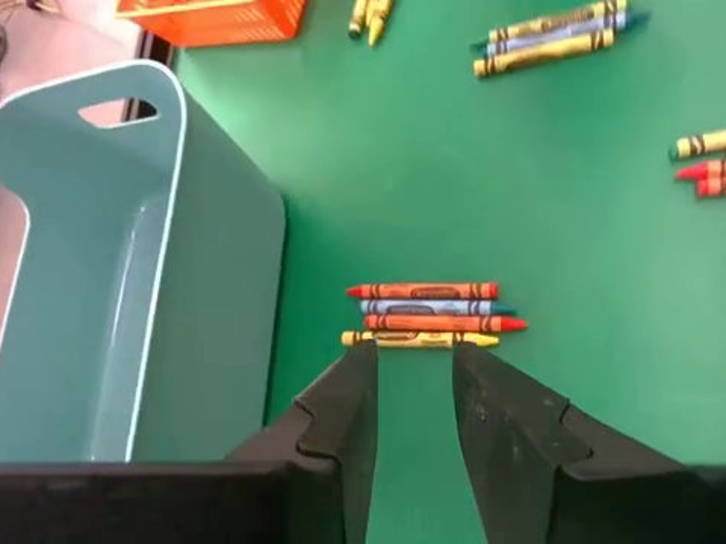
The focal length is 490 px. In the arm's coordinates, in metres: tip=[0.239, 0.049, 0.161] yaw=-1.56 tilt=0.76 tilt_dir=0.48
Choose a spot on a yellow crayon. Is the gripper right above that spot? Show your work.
Yellow crayon: at (590, 43)
Going straight down, the gripper lands at: (518, 401)
Gap right in the image ~ 0.061 m
Gap up in the image ~ 0.196 m
Image right, in the arm's axes = (cos(yaw), sin(yaw)) = (cos(-1.56), sin(-1.56)) = (0.011, -1.000)
Image up, in the arm's axes = (-sin(yaw), cos(yaw)) = (1.000, 0.011)
Move = gap right * image right + gap up * image up = 0.061 * (0.011, -1.000) + 0.196 * (1.000, 0.011) = (0.197, -0.059) m
New position = tip + move = (0.239, 0.049) + (0.197, -0.059) = (0.436, -0.010) m
Distance to move = sqrt(0.197**2 + (-0.059)**2) = 0.206 m
Lined up (within 0.02 m)? 0.206 >= 0.02, so no
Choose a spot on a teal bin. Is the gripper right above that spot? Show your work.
Teal bin: at (141, 269)
Going straight down, the gripper lands at: (518, 401)
Gap right in the image ~ -0.275 m
Gap up in the image ~ 0.107 m
Image right, in the arm's axes = (cos(yaw), sin(yaw)) = (cos(-1.56), sin(-1.56)) = (0.011, -1.000)
Image up, in the arm's axes = (-sin(yaw), cos(yaw)) = (1.000, 0.011)
Move = gap right * image right + gap up * image up = -0.275 * (0.011, -1.000) + 0.107 * (1.000, 0.011) = (0.104, 0.276) m
New position = tip + move = (0.239, 0.049) + (0.104, 0.276) = (0.343, 0.325) m
Distance to move = sqrt(0.104**2 + 0.276**2) = 0.295 m
Lined up (within 0.02 m)? 0.295 >= 0.02, so no
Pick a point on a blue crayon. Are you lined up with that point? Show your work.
Blue crayon: at (372, 307)
Going straight down, the gripper lands at: (518, 401)
Gap right in the image ~ -0.079 m
Gap up in the image ~ 0.057 m
Image right, in the arm's axes = (cos(yaw), sin(yaw)) = (cos(-1.56), sin(-1.56)) = (0.011, -1.000)
Image up, in the arm's axes = (-sin(yaw), cos(yaw)) = (1.000, 0.011)
Move = gap right * image right + gap up * image up = -0.079 * (0.011, -1.000) + 0.057 * (1.000, 0.011) = (0.056, 0.080) m
New position = tip + move = (0.239, 0.049) + (0.056, 0.080) = (0.295, 0.129) m
Distance to move = sqrt(0.056**2 + 0.080**2) = 0.098 m
Lined up (within 0.02 m)? 0.098 >= 0.02, so no
